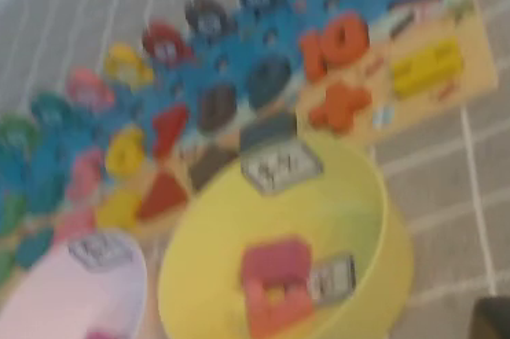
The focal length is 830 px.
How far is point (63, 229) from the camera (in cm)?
55.4
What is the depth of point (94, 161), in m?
0.58
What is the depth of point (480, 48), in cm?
39.8
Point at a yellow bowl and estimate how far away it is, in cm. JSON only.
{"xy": [371, 271], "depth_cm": 31.1}
